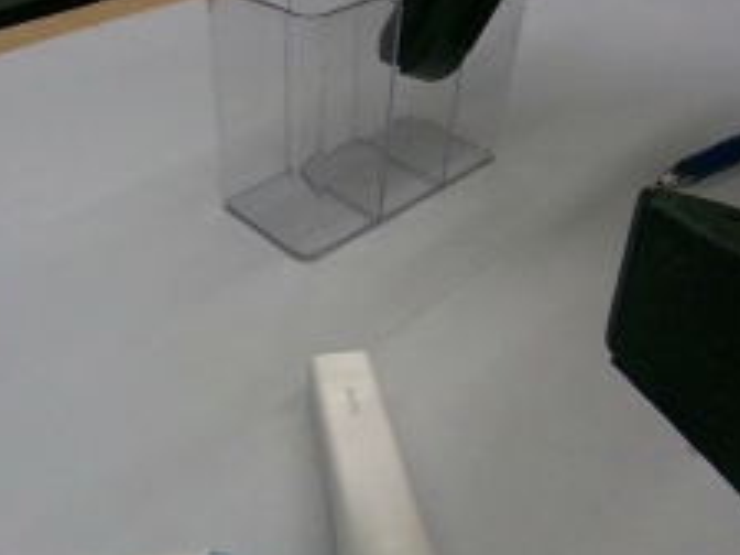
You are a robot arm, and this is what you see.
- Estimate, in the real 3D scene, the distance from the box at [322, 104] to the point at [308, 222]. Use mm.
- 52 mm.
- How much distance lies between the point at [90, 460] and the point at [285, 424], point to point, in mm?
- 62 mm.
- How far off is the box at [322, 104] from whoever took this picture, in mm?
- 253 mm.
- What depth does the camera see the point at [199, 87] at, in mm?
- 424 mm.
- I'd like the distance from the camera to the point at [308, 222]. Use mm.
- 286 mm.
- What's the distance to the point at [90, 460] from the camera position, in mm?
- 213 mm.
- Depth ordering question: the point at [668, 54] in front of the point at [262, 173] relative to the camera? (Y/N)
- N.
